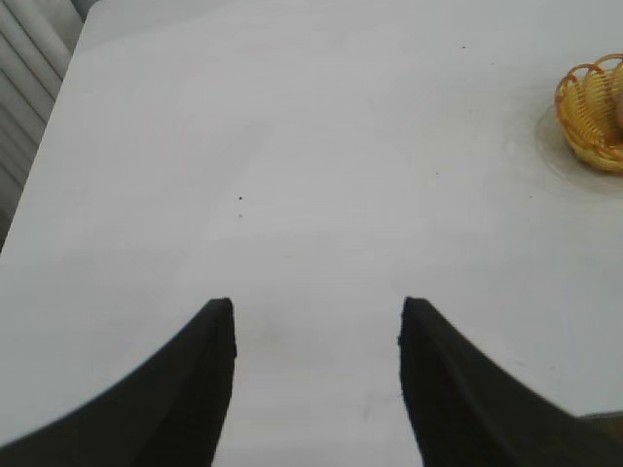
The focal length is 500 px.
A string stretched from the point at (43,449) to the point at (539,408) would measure 6.9 cm.
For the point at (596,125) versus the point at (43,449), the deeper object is the point at (596,125).
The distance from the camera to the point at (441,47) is 53.5 cm.
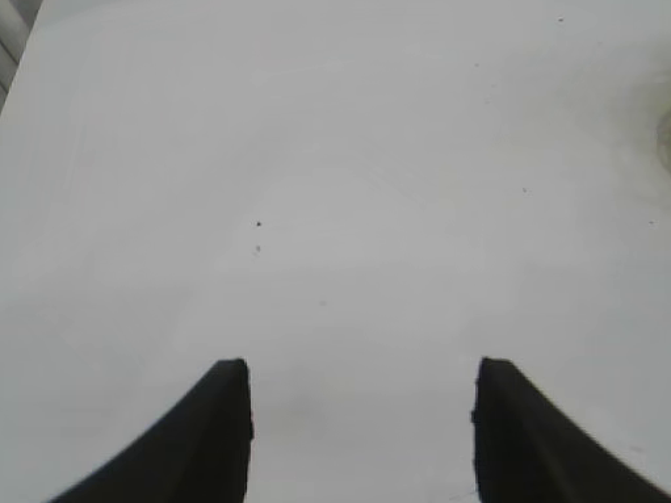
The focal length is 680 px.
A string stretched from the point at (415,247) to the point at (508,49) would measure 19.6 cm.
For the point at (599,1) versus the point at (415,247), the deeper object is the point at (599,1).
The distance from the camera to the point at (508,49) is 51.2 cm.
